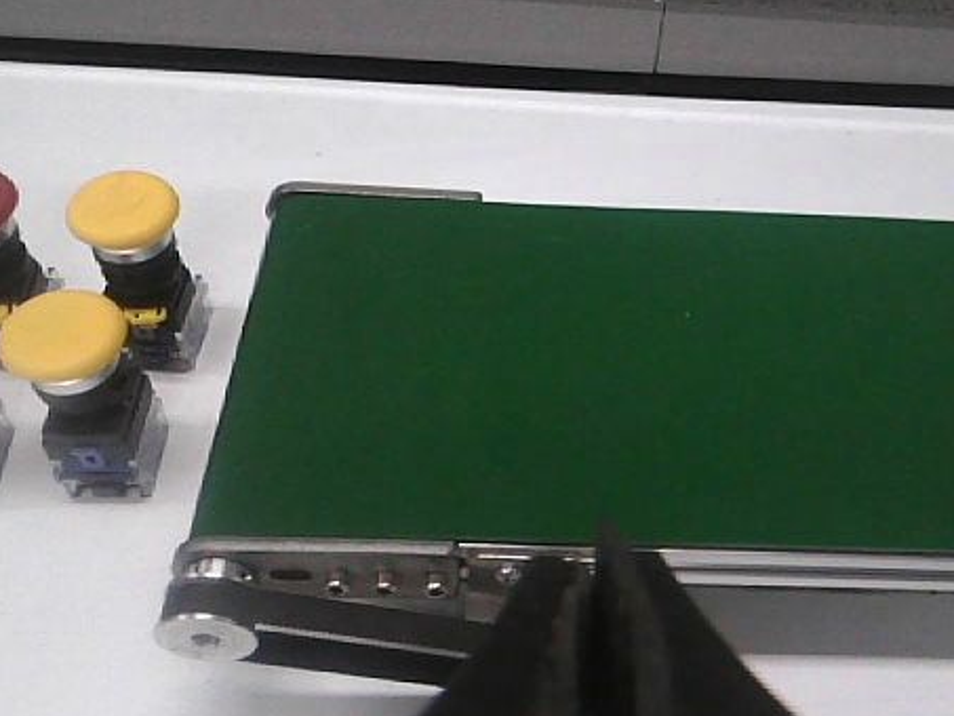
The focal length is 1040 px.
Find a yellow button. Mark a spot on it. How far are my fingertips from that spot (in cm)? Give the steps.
Where the fingertips would meet: at (583, 682), depth ≈ 11.6 cm
Yellow button: at (125, 209), depth ≈ 37.5 cm
Forward = object depth − fingertip depth = 37.5 − 11.6 = 25.9 cm
Right of the fingertips ≈ -16.5 cm
Down from the fingertips ≈ -9.7 cm
Distance = √(forward² + right² + down²) = √(25.9² + (-16.5)² + (-9.7)²) = 32.2 cm
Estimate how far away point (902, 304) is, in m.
0.381
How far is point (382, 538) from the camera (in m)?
0.303
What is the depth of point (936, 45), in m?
0.551
